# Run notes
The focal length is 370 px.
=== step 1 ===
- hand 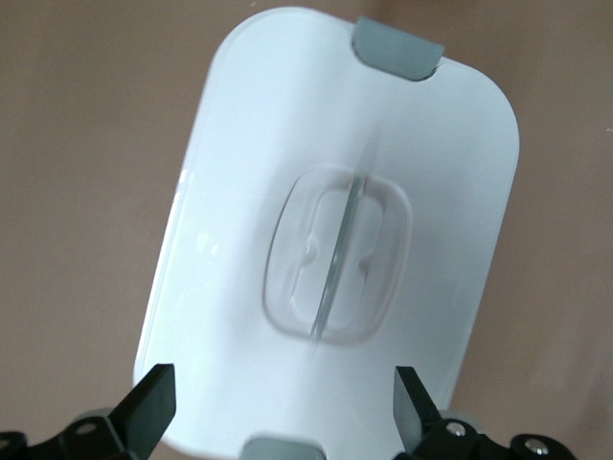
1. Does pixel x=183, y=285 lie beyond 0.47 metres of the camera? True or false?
false
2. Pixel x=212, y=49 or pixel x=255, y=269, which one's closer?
pixel x=255, y=269
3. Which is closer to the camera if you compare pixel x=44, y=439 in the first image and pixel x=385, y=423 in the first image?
pixel x=385, y=423 in the first image
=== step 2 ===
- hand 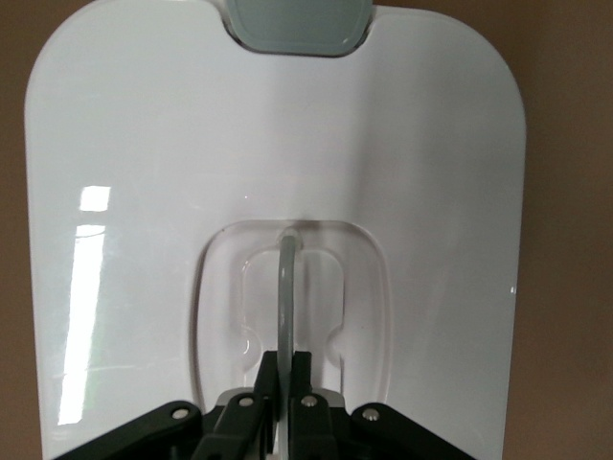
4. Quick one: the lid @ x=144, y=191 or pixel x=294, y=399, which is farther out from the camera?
the lid @ x=144, y=191
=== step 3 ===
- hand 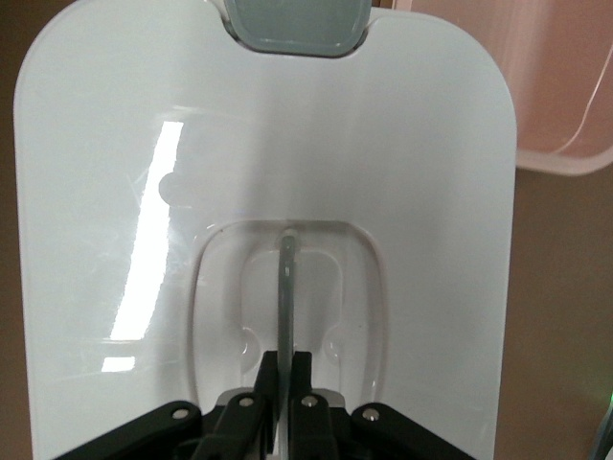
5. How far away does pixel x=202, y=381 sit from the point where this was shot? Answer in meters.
0.182 metres
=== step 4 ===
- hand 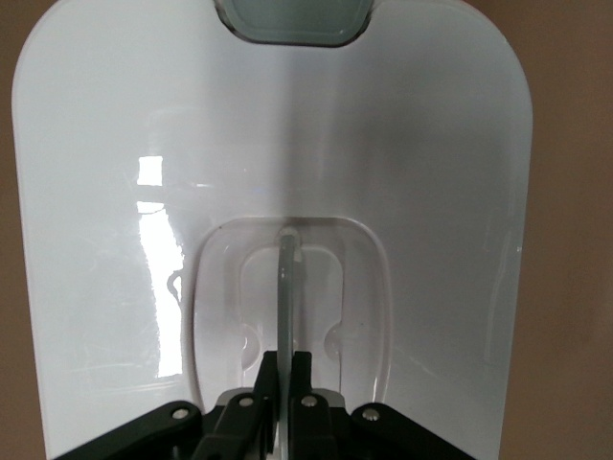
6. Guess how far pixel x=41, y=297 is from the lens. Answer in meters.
0.191 metres
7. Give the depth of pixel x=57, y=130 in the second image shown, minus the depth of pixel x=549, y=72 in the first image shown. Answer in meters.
-0.191 metres
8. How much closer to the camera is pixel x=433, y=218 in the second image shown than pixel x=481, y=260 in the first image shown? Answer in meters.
0.064 metres
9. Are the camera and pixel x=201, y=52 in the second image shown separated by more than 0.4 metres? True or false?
false
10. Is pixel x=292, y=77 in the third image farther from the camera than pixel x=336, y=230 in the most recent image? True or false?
false
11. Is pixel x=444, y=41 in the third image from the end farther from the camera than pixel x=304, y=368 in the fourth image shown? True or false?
true
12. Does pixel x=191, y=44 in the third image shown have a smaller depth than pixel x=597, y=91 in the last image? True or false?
true
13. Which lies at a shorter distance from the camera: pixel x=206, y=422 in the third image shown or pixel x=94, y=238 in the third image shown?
pixel x=206, y=422 in the third image shown
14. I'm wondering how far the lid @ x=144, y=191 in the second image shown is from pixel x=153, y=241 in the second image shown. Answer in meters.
0.029 metres
